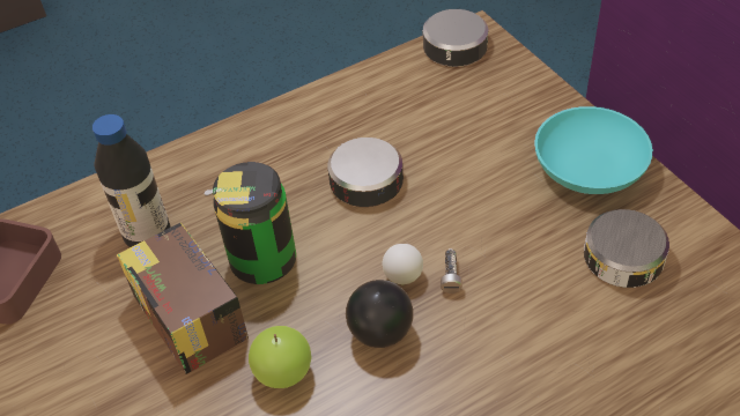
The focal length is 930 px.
Kindly provide the distance between the jar at pixel x=254, y=222 and the ball at pixel x=402, y=264. Use mm.

156

Estimate the distance between the camera and the jar at pixel x=254, y=222. Use mm.

904

what is distance of the ball at pixel x=402, y=264 to the camera
Use mm.

941

What distance is the surface at x=178, y=185 from the camera at, in mm?

1085

